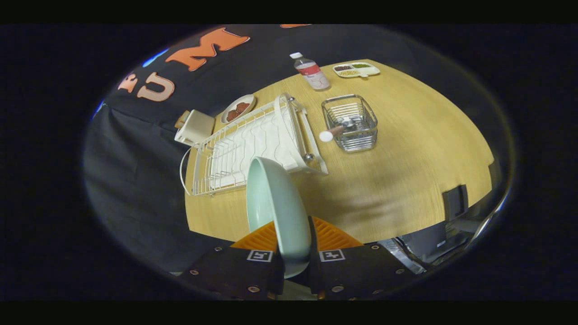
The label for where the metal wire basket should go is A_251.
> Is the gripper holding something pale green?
Yes, the gripper is holding a pale green dish.
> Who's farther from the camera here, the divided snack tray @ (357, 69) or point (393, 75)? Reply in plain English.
That's the divided snack tray @ (357, 69).
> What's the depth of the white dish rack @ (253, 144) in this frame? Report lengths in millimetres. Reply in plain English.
Maybe 413 millimetres.
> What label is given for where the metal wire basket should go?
The label given is A_251.
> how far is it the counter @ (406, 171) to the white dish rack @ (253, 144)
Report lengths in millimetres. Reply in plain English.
Looks like 390 millimetres.
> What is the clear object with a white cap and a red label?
It is a plastic bottle.
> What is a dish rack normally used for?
It is normally used for holding washed dishes while they dry.
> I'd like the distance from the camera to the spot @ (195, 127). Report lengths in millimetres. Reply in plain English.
524 millimetres from the camera.
